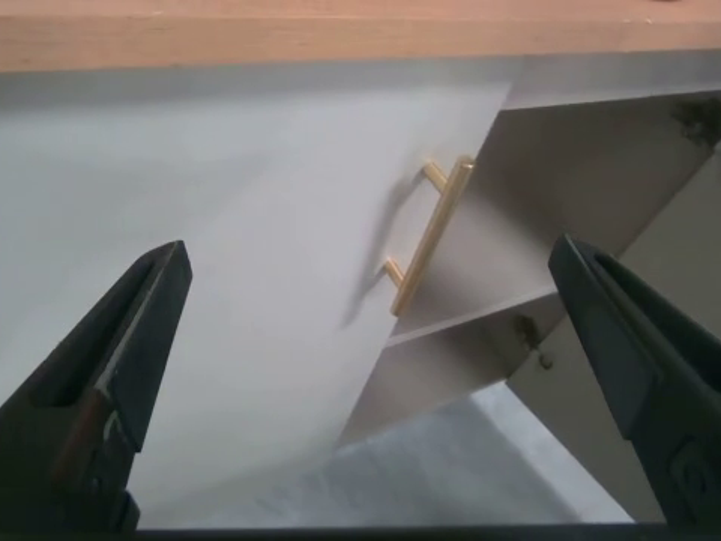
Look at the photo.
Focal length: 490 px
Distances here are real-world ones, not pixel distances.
[request] Distance of the point at x=407, y=164 relative to the point at x=35, y=21? A rough figure will do.
[reply] Around 20 centimetres, point to point.
[request] At which pixel can you see the gold bar handle, and how far away, in cm?
[reply] x=425, y=242, 37 centimetres
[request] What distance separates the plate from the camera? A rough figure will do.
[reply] No plate in view, so I can't say.
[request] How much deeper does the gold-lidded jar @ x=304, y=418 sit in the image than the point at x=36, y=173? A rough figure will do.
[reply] I can't tell, because I don't see any gold-lidded jar.
[request] Depth of the point at x=181, y=179 from the viewer? A rough figure will do.
[reply] Around 22 centimetres.
